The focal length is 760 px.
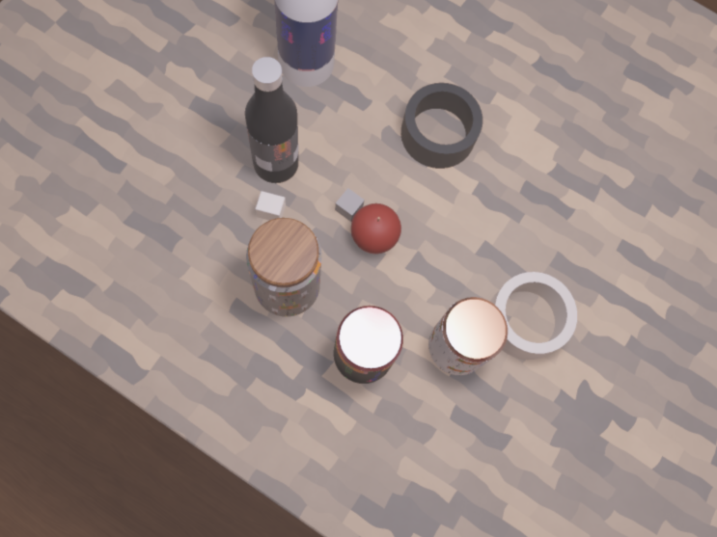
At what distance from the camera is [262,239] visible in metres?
0.811

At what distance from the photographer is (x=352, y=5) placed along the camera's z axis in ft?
3.512

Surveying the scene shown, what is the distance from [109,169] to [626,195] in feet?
2.244

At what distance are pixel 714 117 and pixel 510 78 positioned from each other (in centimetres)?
29.2

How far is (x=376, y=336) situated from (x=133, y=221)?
359mm

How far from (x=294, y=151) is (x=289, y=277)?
0.656 feet

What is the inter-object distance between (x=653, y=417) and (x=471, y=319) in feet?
0.942

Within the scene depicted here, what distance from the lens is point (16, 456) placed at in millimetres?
1523

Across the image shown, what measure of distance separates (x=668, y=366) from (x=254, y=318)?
1.717ft

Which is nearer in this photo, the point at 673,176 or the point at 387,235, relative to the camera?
the point at 387,235

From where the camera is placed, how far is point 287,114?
84.2 cm

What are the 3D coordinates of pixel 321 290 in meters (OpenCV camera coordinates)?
(-0.046, 0.028, 0.953)

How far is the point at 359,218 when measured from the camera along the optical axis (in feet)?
3.047

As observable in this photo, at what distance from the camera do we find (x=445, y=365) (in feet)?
2.963

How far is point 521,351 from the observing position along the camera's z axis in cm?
90.7

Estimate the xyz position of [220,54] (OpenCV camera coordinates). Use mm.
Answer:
(-189, -293, 1036)

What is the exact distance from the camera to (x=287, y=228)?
0.816 metres

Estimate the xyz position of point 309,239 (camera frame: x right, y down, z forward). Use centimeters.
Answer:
(-5.3, -3.1, 81.4)

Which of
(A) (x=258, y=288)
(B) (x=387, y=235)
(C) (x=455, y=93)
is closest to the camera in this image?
(A) (x=258, y=288)

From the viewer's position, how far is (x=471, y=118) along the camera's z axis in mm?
989

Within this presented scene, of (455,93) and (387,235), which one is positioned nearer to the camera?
(387,235)

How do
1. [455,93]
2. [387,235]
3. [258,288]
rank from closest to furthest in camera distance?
[258,288], [387,235], [455,93]
